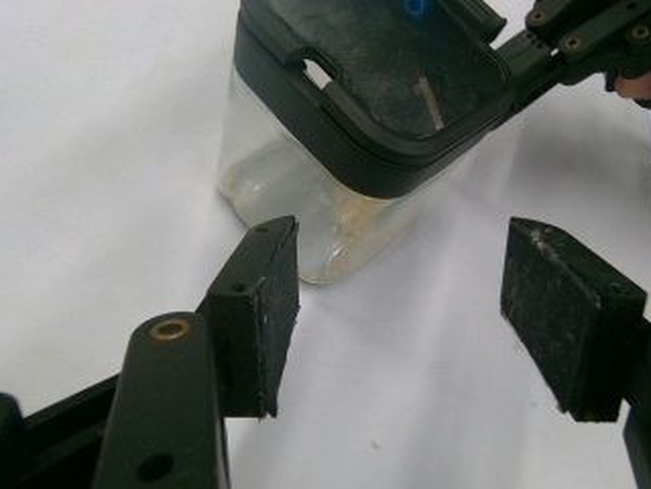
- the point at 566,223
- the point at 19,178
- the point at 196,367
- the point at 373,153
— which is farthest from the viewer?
the point at 566,223

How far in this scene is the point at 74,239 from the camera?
0.165m

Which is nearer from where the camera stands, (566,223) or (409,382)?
(409,382)

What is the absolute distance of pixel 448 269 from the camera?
206mm

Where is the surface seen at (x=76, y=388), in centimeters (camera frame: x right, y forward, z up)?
(-7.8, 14.3, -4.5)

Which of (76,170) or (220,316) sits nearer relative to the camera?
(220,316)

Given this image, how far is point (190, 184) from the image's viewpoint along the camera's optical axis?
0.190 m

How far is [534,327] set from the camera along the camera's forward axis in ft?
0.291

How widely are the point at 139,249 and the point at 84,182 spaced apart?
0.117ft

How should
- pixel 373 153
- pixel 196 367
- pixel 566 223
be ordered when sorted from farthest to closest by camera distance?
pixel 566 223, pixel 373 153, pixel 196 367

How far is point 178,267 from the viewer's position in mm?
171

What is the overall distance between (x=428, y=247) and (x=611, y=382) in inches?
5.50

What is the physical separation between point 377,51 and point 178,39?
0.142m

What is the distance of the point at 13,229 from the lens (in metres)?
0.161

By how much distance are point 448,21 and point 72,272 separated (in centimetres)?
15.5

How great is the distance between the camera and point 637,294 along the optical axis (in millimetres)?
66

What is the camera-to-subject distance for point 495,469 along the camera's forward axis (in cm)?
16.7

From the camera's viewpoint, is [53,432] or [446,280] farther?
[446,280]

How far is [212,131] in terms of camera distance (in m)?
0.206

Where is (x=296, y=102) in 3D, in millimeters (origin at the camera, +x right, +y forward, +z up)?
(-8, 124, 40)

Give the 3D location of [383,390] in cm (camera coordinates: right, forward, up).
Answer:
(2.3, 17.0, -5.6)

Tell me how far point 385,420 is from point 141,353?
121mm

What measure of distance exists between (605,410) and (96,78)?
0.222m
